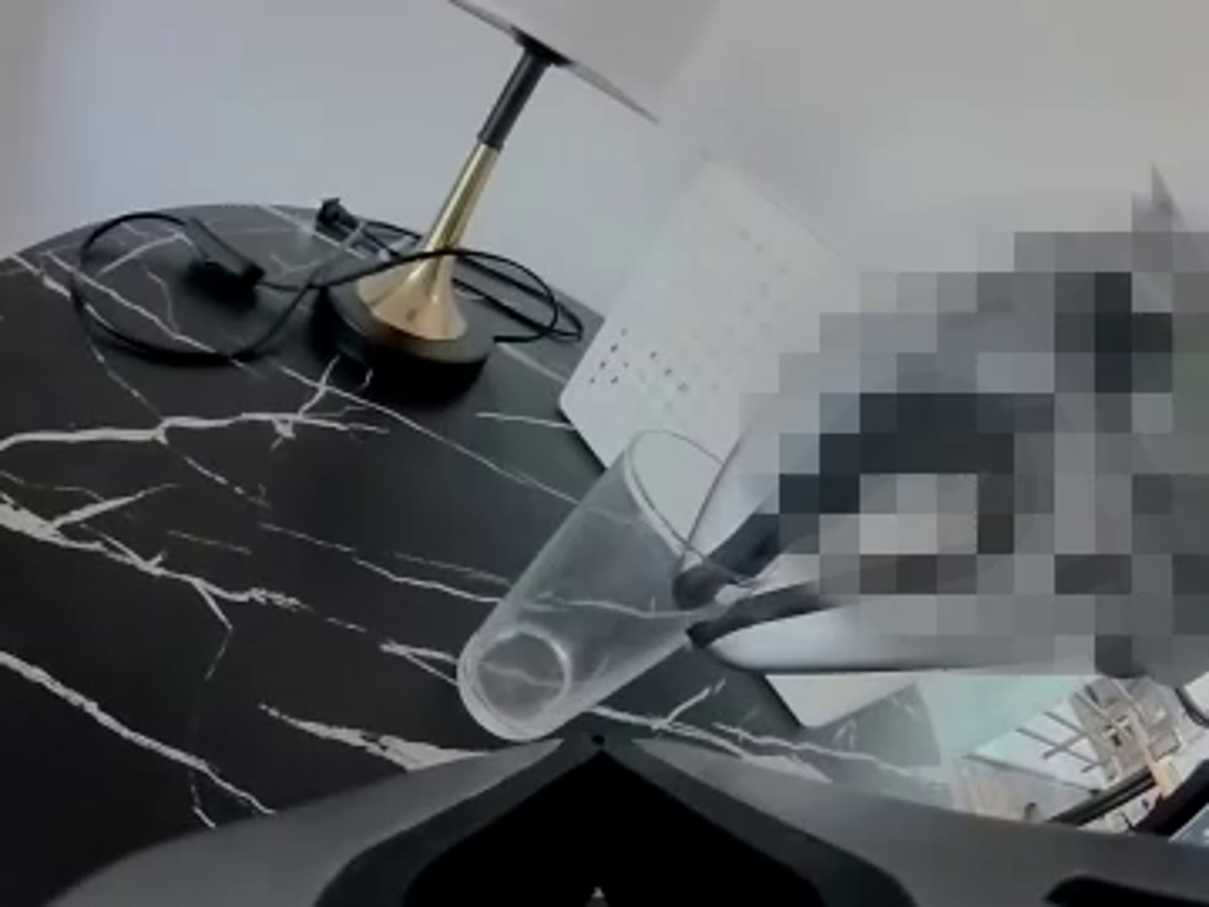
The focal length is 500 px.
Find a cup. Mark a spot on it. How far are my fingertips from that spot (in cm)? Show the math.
Where the fingertips would meet: pixel (626, 719), depth: about 11.0 cm
Cup: pixel (586, 619), depth: about 14.9 cm
Ahead = object depth - fingertip depth = 14.9 - 11.0 = 3.9 cm
Right of the fingertips: about -1.0 cm
Down from the fingertips: about -1.3 cm
Distance = sqrt(ahead^2 + right^2 + down^2) = sqrt(3.9^2 + (-1.0)^2 + (-1.3)^2) = 4.2 cm
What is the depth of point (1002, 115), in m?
0.45
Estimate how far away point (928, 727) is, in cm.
41.9
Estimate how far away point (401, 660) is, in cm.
19.8
